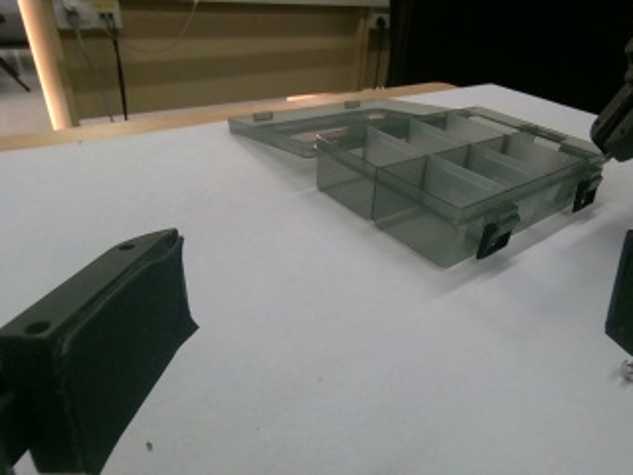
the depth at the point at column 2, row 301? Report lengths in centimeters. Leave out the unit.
21.4
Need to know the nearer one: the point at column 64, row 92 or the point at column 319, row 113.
point at column 319, row 113
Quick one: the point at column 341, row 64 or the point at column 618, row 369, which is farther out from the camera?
point at column 341, row 64
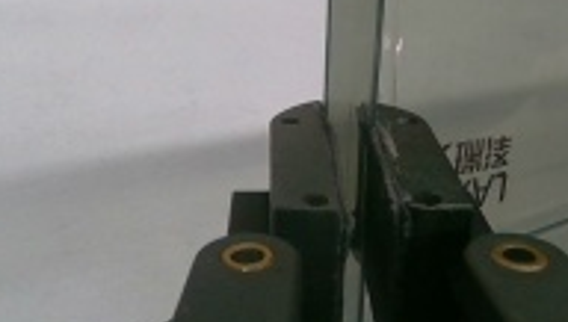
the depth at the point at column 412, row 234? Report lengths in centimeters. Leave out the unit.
8.0
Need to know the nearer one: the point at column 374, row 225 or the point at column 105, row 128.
point at column 374, row 225
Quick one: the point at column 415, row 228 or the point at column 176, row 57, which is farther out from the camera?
point at column 176, row 57
